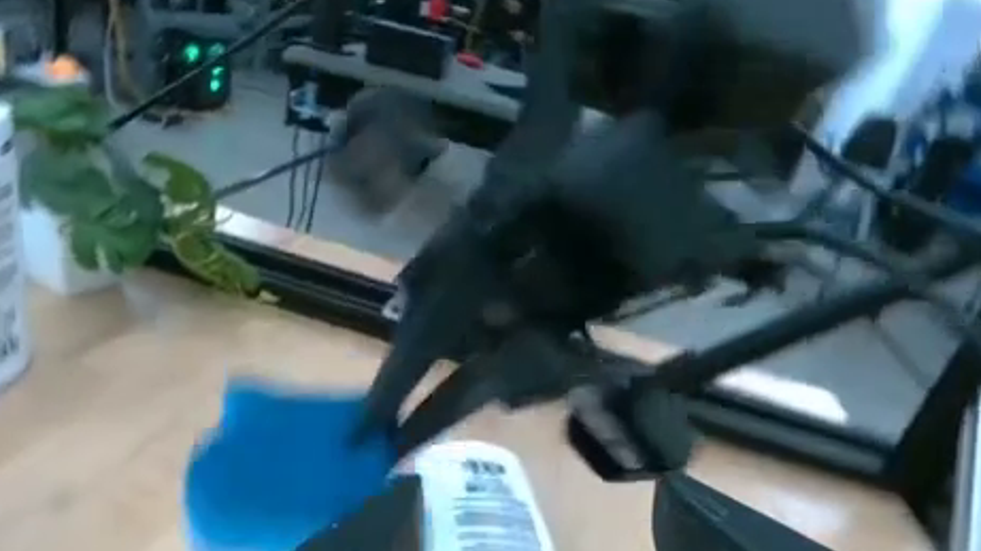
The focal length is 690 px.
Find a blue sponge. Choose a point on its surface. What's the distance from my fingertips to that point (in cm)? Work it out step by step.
Where the fingertips would meet: pixel (535, 496), depth: about 11.0 cm
Blue sponge: pixel (279, 475), depth: about 22.6 cm
Ahead = object depth - fingertip depth = 22.6 - 11.0 = 11.6 cm
Right of the fingertips: about -7.3 cm
Down from the fingertips: about 1.4 cm
Total distance = sqrt(ahead^2 + right^2 + down^2) = sqrt(11.6^2 + (-7.3)^2 + 1.4^2) = 13.8 cm
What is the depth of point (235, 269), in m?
0.528
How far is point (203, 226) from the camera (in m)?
0.512
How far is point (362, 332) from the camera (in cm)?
55.7
